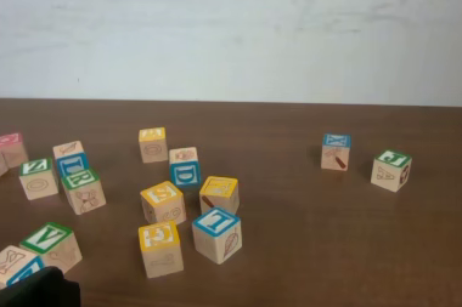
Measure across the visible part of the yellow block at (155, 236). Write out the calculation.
True span: about 3.0 cm
Endpoints: (140, 239), (177, 232)
Apparent span = sqrt((177 - 140)^2 + (239 - 232)^2) = 38 px
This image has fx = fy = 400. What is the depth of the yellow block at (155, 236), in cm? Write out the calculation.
Distance from the camera = focal length * true span / apparent span = 400 * 3.0 / 38 = 31.6 cm
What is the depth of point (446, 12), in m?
0.54
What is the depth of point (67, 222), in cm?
38.2
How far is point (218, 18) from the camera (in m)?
0.57
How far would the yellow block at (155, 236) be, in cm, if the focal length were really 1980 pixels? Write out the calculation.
Distance from the camera = focal length * true span / apparent span = 1980 * 3.0 / 38 = 156.3 cm
